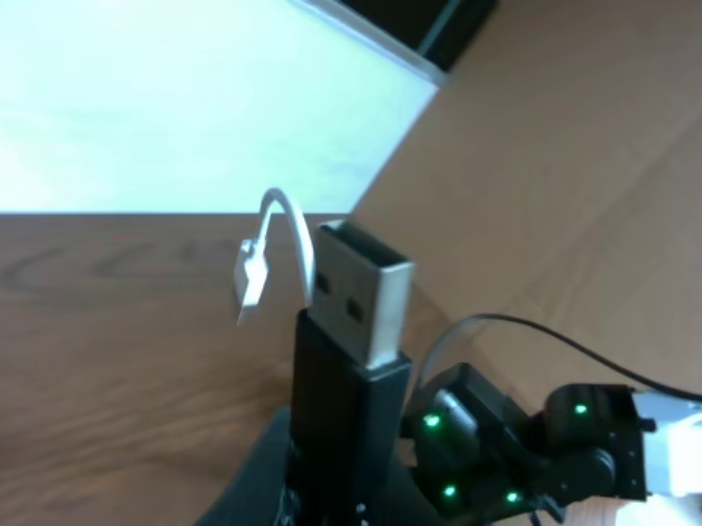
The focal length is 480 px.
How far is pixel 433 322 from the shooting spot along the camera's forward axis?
3.311ft

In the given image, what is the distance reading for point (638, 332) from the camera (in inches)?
34.72

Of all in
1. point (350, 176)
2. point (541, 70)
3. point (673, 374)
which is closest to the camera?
point (673, 374)

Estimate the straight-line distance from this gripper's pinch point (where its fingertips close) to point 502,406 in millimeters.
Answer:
338

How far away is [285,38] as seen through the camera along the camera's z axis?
644 mm

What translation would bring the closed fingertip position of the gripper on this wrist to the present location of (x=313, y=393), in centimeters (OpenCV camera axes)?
(0.1, -1.3, -2.0)

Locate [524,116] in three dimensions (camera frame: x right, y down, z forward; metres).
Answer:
(0.340, -0.290, 0.956)

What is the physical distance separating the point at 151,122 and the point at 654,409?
23.51 inches

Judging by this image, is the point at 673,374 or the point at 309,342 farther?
the point at 673,374

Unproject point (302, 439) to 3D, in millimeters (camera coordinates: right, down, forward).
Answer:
(-8, 29, 79)

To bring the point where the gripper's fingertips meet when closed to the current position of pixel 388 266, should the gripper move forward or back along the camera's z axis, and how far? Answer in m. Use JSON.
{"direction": "back", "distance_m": 0.030}

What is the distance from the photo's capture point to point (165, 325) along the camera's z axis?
1.814 ft

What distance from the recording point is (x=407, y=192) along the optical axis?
109.9cm

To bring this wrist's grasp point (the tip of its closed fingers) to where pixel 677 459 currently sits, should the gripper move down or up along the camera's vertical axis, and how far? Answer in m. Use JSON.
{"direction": "down", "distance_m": 0.097}

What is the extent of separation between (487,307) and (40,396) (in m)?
0.837

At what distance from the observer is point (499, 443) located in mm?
377

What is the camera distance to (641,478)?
0.332 m

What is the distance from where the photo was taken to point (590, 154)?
902 millimetres

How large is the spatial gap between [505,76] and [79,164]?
0.800 meters

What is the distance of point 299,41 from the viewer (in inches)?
26.21

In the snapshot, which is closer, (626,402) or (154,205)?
(626,402)

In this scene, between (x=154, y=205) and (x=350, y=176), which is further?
(x=350, y=176)

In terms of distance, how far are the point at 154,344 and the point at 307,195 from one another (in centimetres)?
53.3

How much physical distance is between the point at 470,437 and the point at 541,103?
0.763 m

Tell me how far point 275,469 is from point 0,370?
0.448 m

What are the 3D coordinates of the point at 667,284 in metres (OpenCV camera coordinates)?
(0.549, 0.037, 0.854)

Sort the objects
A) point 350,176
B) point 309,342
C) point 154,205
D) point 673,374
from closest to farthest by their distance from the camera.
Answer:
1. point 309,342
2. point 154,205
3. point 673,374
4. point 350,176
